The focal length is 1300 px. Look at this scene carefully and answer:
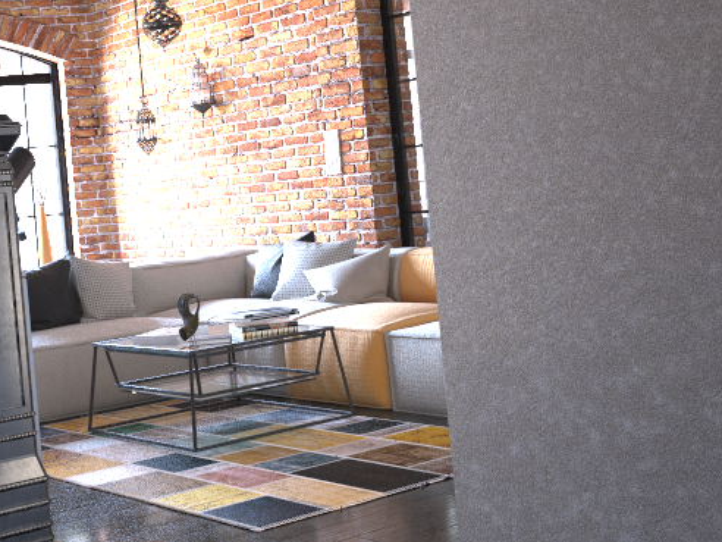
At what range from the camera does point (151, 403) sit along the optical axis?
258 inches

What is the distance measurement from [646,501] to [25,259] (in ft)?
151

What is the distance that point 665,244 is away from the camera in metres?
1.71

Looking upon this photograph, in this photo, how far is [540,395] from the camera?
189 cm

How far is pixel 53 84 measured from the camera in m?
9.65

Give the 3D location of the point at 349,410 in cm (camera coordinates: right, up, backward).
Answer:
(-5, -62, -594)

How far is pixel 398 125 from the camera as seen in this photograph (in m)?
7.50

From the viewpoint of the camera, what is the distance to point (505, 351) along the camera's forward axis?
6.34 ft

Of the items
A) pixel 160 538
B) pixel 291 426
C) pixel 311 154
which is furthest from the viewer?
pixel 311 154

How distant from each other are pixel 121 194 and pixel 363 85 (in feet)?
9.10

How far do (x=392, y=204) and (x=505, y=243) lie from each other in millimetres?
5646

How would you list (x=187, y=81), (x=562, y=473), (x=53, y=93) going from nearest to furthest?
1. (x=562, y=473)
2. (x=187, y=81)
3. (x=53, y=93)

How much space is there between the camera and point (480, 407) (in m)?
1.98

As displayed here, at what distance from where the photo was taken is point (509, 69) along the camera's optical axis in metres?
1.86

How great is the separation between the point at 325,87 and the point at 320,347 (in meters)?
2.44

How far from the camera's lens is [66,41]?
9431 mm

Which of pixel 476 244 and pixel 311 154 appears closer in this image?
pixel 476 244

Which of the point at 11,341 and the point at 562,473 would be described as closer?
the point at 562,473

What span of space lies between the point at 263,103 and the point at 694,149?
657cm

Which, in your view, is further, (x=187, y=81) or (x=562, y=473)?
(x=187, y=81)

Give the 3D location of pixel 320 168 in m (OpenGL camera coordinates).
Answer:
(-0.24, 0.61, -7.75)

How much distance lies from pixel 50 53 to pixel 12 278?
246 inches

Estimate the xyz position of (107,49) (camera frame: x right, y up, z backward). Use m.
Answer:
(-1.86, 1.63, -9.40)
